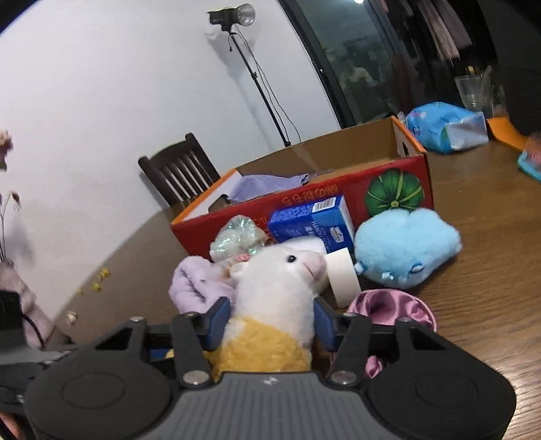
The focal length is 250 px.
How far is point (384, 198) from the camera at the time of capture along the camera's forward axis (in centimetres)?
20.9

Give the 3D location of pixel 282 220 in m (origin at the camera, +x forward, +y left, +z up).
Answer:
(0.230, -0.011, 0.023)

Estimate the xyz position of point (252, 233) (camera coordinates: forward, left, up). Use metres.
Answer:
(0.245, 0.019, 0.012)

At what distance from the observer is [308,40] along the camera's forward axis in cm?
132.7

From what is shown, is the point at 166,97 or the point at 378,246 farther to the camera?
the point at 166,97

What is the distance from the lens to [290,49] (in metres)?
1.361

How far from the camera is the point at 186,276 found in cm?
22.3

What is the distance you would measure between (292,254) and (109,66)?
123.0 cm

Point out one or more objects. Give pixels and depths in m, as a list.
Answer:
- blue tissue carton [311, 223]: 0.219 m
- light blue plush cloud [405, 247]: 0.156 m
- pink satin scrunchie [392, 308]: 0.128 m

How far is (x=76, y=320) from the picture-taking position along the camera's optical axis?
419mm

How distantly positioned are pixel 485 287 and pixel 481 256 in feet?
0.109

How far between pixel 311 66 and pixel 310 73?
0.176ft

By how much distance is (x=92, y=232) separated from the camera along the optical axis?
2.300 ft

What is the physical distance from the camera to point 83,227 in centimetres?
67.1

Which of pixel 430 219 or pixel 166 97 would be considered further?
pixel 166 97

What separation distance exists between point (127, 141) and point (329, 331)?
1.072m

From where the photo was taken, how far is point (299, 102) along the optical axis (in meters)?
1.592

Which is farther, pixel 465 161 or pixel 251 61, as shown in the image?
pixel 251 61
